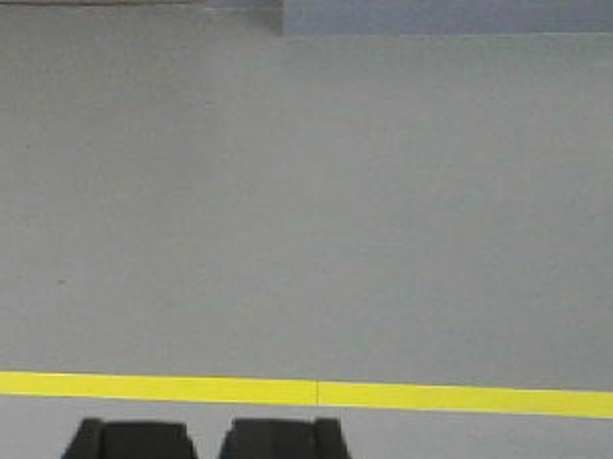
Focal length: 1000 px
Does the spot at pixel (x=57, y=315) sit beyond the 0.7 metres mark from the camera? Write 1 for yes and 0 for no. Answer: 1
Estimate the distance between the camera and the spot at pixel (x=607, y=1). Answer: ~2.59 metres
Give me the range from the camera to the spot at pixel (x=181, y=451). Answer: ~0.18 metres
